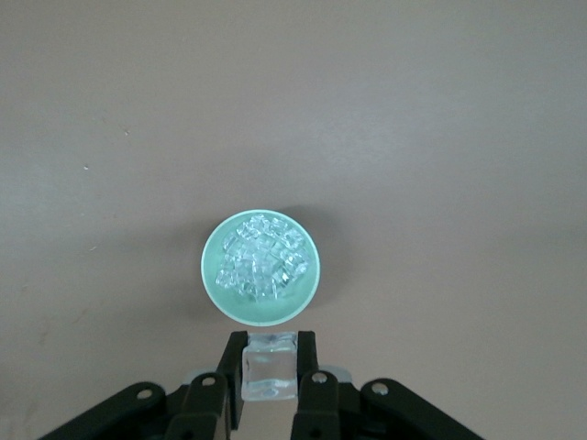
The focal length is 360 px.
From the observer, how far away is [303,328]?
1.501 ft

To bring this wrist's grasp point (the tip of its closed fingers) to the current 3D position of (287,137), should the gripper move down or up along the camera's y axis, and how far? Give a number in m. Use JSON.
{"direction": "up", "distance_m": 0.162}

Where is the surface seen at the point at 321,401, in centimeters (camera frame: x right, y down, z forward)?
(0.8, 5.3, 10.3)

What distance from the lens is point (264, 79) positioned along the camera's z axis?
42.1 cm

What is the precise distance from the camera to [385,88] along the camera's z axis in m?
0.418

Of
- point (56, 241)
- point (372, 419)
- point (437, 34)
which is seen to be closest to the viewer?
point (372, 419)

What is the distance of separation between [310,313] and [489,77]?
357 mm

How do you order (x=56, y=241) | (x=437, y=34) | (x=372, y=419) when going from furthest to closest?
1. (x=56, y=241)
2. (x=437, y=34)
3. (x=372, y=419)

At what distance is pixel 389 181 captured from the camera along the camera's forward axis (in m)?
0.432

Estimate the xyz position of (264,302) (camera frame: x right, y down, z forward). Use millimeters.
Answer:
(-37, 96, 424)

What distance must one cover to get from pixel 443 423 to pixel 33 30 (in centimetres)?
55.6

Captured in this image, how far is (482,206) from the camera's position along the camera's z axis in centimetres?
43.3

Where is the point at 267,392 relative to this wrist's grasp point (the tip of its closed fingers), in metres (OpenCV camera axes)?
(0.000, 0.007, -0.026)

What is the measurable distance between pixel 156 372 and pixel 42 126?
346 mm

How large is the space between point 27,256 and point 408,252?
0.489m

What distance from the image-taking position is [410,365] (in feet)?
1.512

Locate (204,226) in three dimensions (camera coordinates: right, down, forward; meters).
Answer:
(-0.113, 0.007, 0.445)

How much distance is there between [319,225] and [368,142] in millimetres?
117

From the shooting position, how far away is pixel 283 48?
0.415 m

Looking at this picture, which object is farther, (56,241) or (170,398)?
(56,241)

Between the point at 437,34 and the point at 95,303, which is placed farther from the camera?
the point at 95,303

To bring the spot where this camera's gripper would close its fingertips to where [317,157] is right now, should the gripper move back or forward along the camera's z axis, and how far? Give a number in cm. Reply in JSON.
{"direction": "forward", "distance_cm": 26.7}

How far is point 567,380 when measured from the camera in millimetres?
459

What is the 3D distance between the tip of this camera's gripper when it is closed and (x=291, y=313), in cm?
24.2

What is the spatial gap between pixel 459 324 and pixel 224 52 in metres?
0.444

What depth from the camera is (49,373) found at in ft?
1.559
